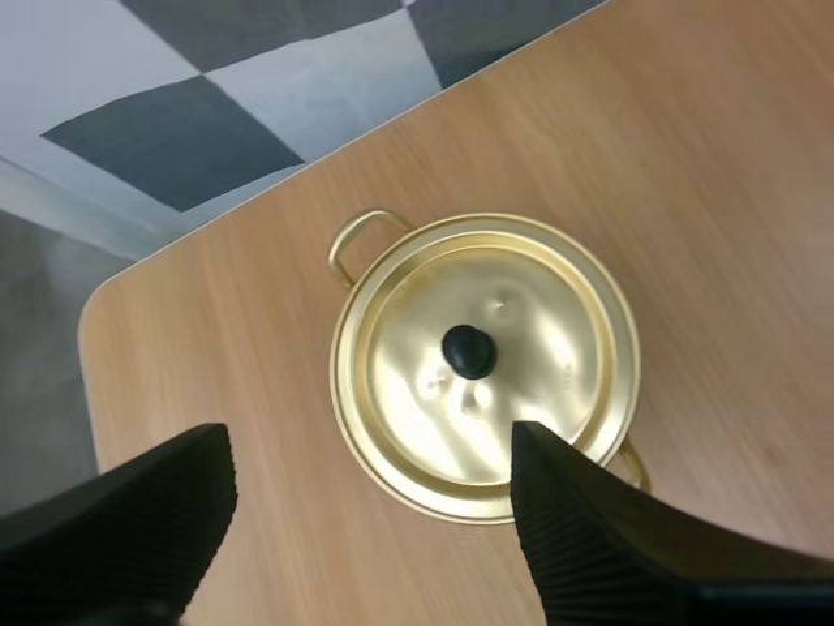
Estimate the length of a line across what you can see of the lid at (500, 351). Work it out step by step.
Physical size ≈ 17.2 cm
Endpoints: (348, 443), (614, 284)
Size in pixels = sqrt((614 - 348)^2 + (443 - 284)^2) = 310 px
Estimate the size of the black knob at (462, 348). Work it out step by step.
Physical size ≈ 3.0 cm
Endpoints: (443, 339), (495, 365)
Size in pixels = sqrt((495 - 443)^2 + (365 - 339)^2) = 58 px
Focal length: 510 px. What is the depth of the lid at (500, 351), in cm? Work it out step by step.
Distance = focal length * physical size / size in pixels = 510 * 17.2 / 310 = 28.3 cm
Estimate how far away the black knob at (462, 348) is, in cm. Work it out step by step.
Distance = focal length * physical size / size in pixels = 510 * 3.0 / 58 = 26.4 cm
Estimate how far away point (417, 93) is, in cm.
41.9
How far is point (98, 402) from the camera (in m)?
0.450
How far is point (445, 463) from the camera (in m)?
0.282
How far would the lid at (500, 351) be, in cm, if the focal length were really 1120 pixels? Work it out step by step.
Distance = focal length * physical size / size in pixels = 1120 * 17.2 / 310 = 62.1 cm
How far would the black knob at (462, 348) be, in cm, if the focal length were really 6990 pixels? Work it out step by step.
Distance = focal length * physical size / size in pixels = 6990 * 3.0 / 58 = 361.6 cm
